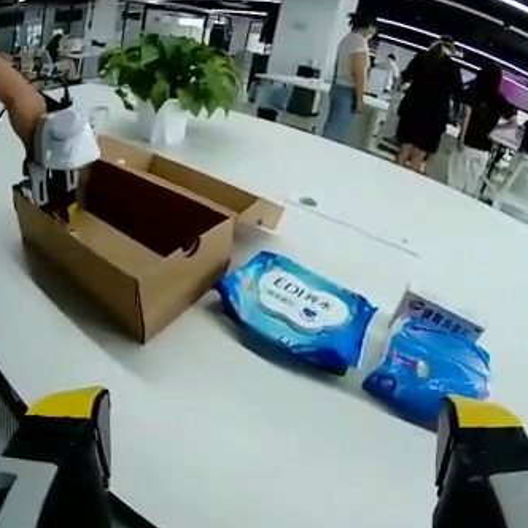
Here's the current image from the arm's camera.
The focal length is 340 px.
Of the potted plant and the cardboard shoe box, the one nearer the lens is the cardboard shoe box.
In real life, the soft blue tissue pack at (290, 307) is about 16.6 centimeters long.
